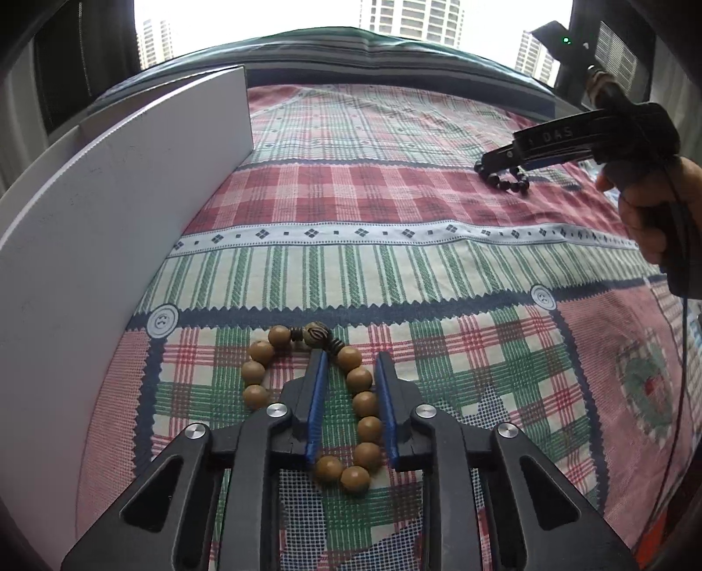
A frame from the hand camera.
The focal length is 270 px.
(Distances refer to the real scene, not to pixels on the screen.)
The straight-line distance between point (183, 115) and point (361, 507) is 24 cm.
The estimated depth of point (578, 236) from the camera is 20 cm.
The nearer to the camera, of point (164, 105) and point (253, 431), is point (253, 431).
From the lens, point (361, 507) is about 8 cm away.
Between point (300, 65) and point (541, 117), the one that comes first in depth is point (300, 65).
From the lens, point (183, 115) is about 13 cm away.
